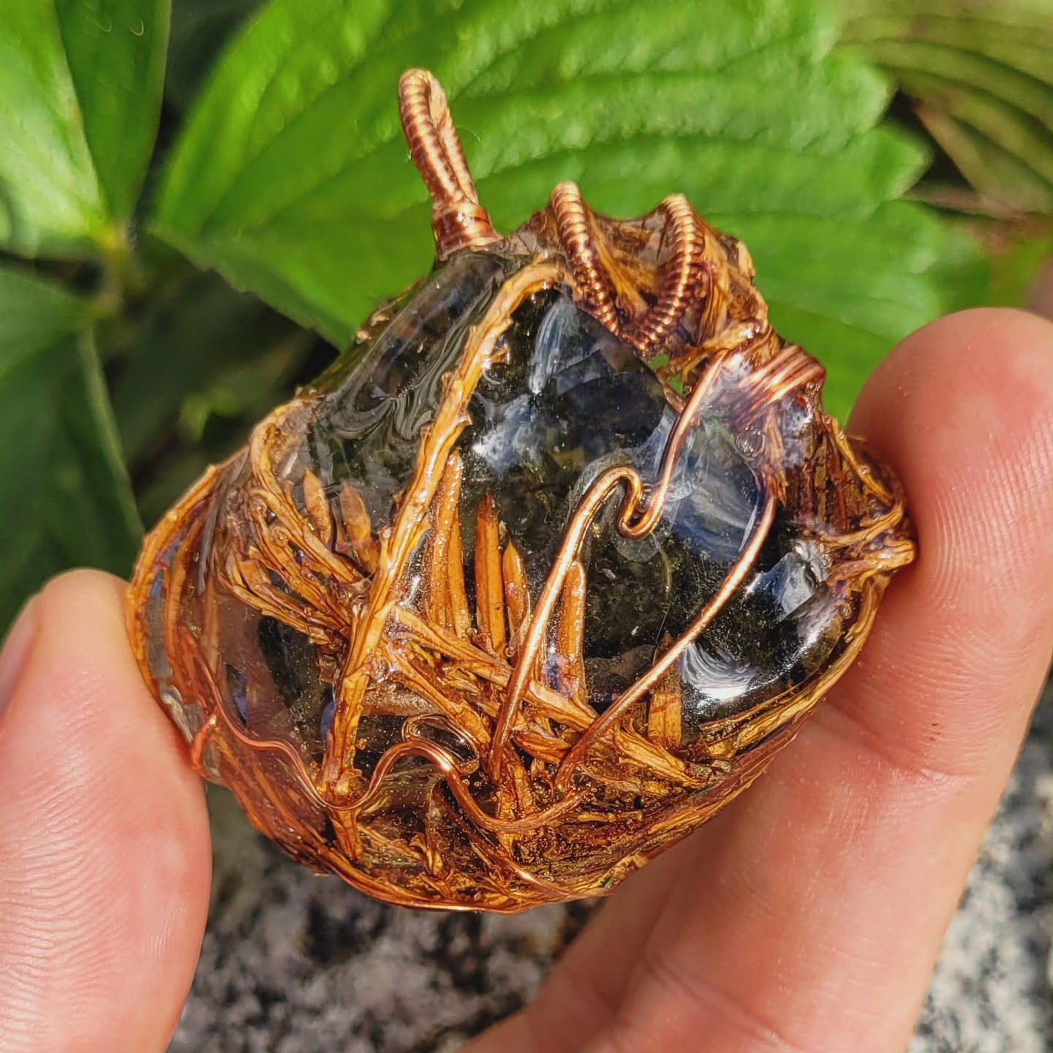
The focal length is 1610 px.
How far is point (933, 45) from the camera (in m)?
0.185
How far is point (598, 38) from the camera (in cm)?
16.4
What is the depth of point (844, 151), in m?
0.168
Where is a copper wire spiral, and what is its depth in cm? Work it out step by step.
Position in the image: (442, 167)
Edges: (411, 69), (469, 246)
Apparent size = √((469 − 411)² + (246 − 69)²) = 186 px
Physical size ≈ 1.5 cm
Depth = focal length × physical size ÷ apparent size = 1610 × 1.5 ÷ 186 = 13.0 cm
